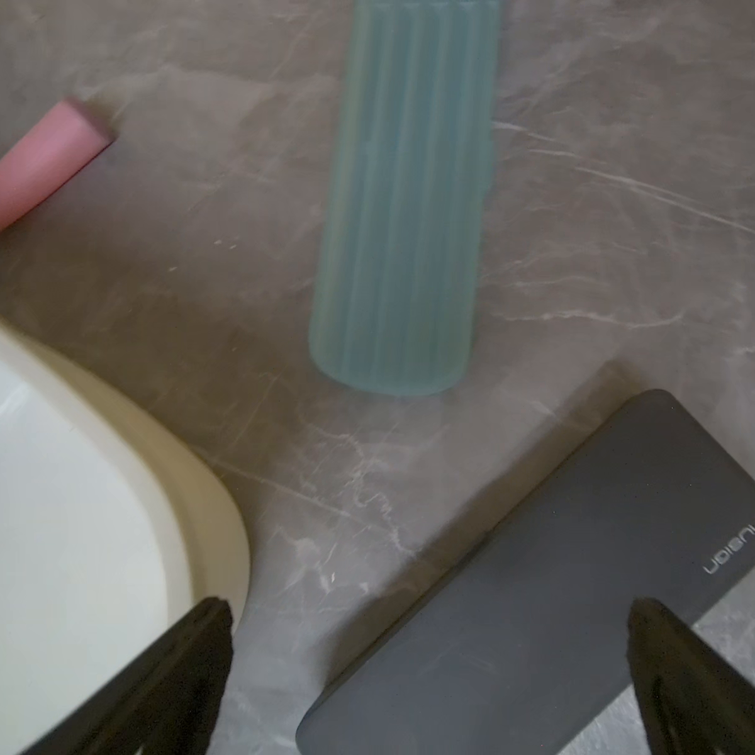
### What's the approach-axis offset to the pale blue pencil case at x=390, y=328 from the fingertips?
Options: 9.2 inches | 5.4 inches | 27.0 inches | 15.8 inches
5.4 inches

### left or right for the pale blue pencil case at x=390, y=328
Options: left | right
left

